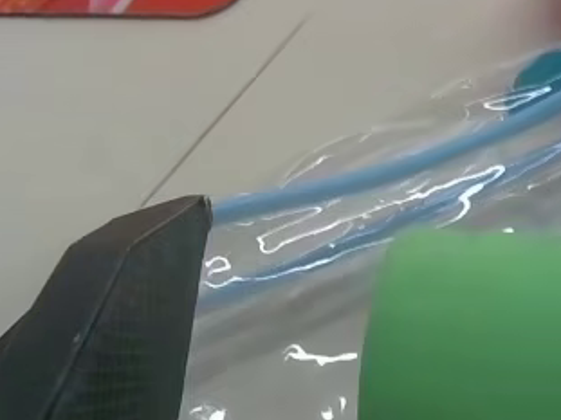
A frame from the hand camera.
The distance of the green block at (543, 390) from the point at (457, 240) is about 26 mm.
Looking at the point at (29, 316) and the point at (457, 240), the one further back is the point at (457, 240).
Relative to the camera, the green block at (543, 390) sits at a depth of 87 mm.
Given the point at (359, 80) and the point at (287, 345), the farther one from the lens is the point at (359, 80).
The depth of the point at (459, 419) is 91 mm.
